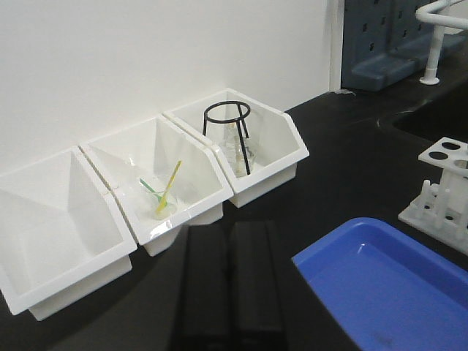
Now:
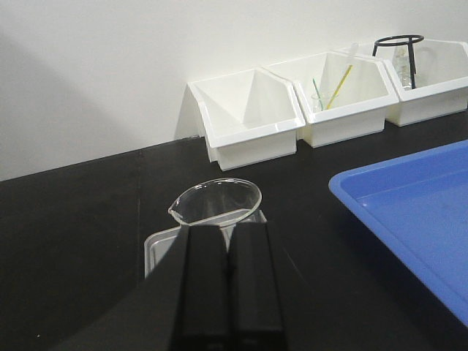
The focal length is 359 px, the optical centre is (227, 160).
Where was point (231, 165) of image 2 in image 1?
[51, 311]
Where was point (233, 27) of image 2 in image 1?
[31, 107]
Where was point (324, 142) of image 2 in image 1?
[164, 247]
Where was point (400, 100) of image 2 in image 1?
[234, 193]
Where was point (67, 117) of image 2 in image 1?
out of view
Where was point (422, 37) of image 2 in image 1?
[249, 109]
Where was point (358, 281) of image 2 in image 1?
out of view
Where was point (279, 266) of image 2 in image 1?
on the gripper
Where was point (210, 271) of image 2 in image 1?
on the gripper
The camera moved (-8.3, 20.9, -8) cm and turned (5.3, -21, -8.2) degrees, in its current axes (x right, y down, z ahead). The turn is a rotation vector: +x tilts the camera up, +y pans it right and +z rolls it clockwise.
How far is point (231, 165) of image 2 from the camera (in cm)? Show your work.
In image 1: (51, 311)
Lens distortion: small
With the camera's turn undone = (51, 311) rotated by (-5.3, 21, 8.2) degrees = (171, 316)
Shift in y = 316 − 165 = 151 px
Pixels from centre = 316 − 160 = 156 px
Depth = (focal length × move down − pixels from centre × move ahead) / shift = (359 × 20.9 − 156 × (-8)) / 151 = (7503.1 − (-1248)) / 151 = 8751.1 / 151 = 58.0 cm
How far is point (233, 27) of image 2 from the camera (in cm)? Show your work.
In image 1: (31, 107)
Lens distortion: small
With the camera's turn undone = (31, 107) rotated by (-5.3, 21, 8.2) degrees = (186, 130)
Shift in y = 130 − 27 = 103 px
Pixels from centre = 130 − 160 = -30 px
Depth = (focal length × move down − pixels from centre × move ahead) / shift = (359 × 20.9 − (-30) × (-8)) / 103 = (7503.1 − 240) / 103 = 7263.1 / 103 = 70.5 cm
